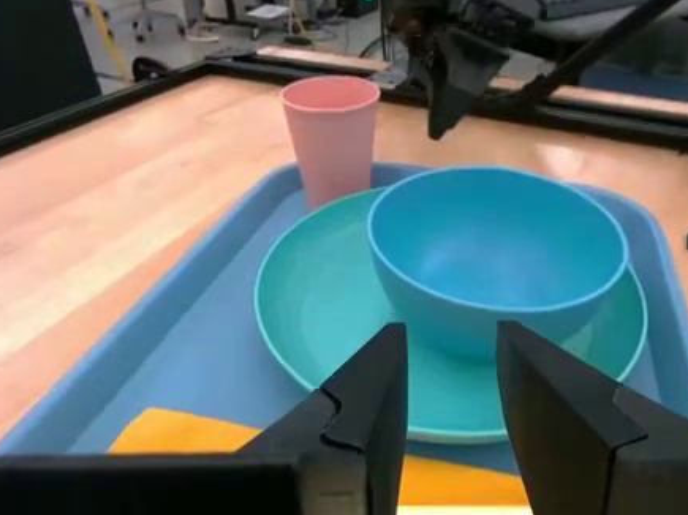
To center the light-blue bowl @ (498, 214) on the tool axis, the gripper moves 6 centimeters right and 4 centimeters down.
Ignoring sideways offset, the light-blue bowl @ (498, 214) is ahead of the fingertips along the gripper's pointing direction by 25 centimeters.
